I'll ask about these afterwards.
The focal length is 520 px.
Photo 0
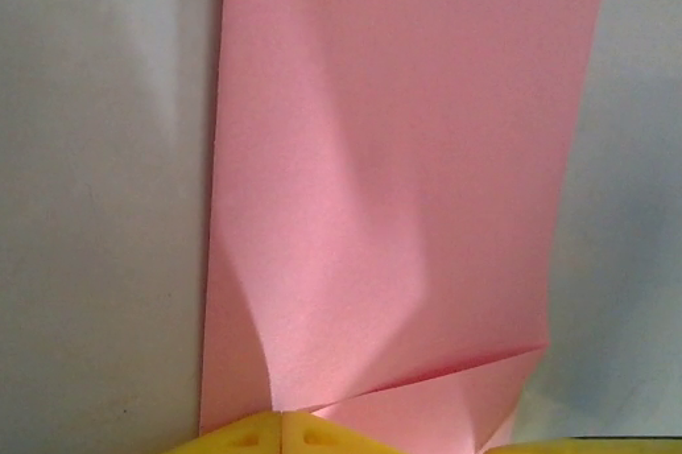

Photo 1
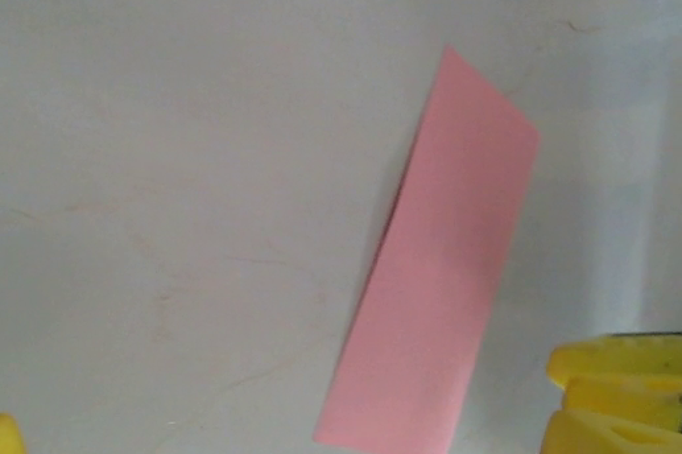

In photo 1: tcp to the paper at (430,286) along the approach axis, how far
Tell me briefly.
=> 15.7cm or so.
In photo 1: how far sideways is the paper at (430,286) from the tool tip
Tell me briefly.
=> Something like 7.7cm to the right.
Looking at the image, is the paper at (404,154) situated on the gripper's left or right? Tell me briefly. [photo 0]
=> Right, as far as I can tell.
